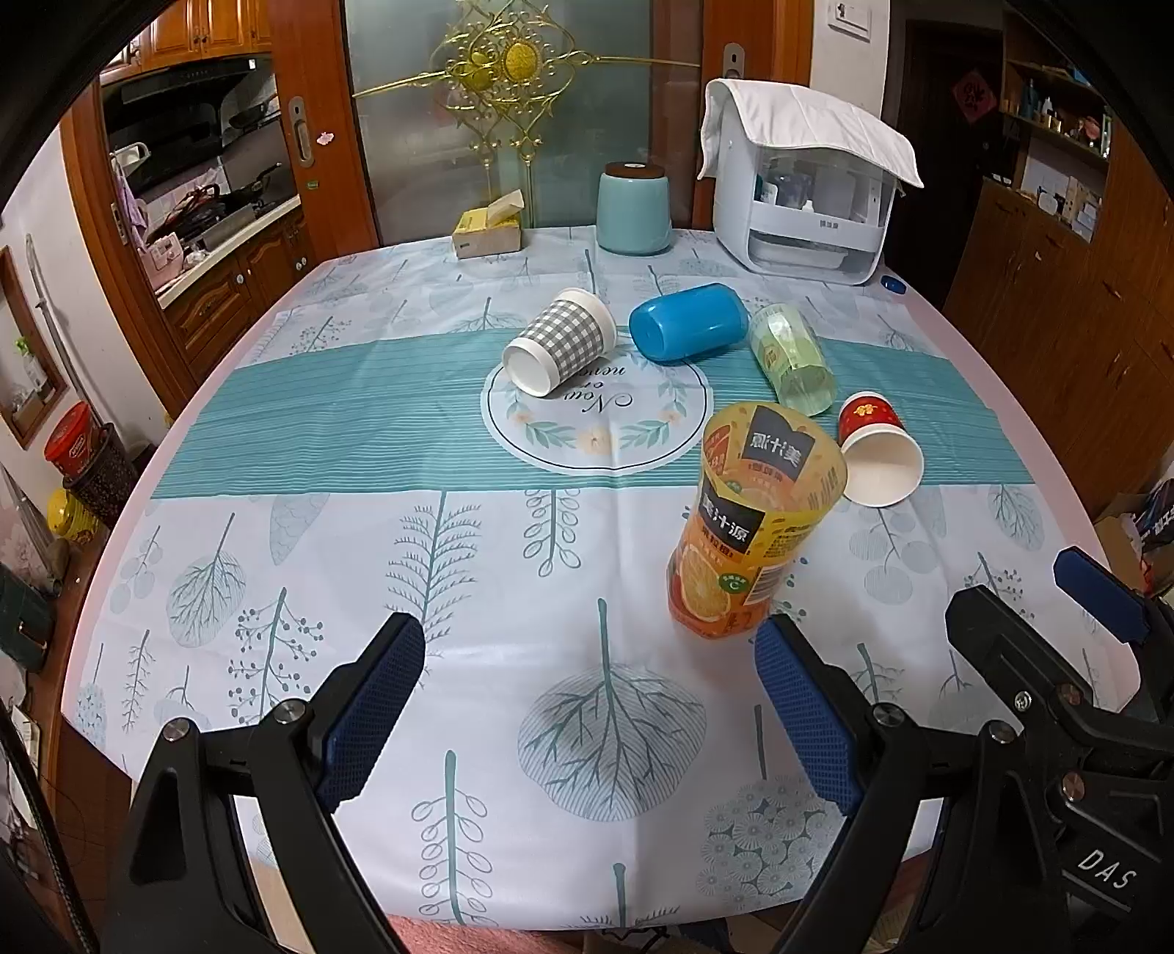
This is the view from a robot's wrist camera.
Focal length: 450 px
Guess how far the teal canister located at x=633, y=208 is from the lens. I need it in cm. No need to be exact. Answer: The depth is 54 centimeters.
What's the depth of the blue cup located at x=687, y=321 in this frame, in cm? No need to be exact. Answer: It's about 38 centimeters away.
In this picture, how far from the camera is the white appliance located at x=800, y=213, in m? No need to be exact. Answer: Roughly 0.47 meters.
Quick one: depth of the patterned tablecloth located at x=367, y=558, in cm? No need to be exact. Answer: Looks like 29 centimeters.
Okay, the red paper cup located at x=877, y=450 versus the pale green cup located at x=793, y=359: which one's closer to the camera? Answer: The red paper cup is closer.
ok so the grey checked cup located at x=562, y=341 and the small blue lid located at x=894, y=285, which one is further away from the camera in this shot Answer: The small blue lid is further away.
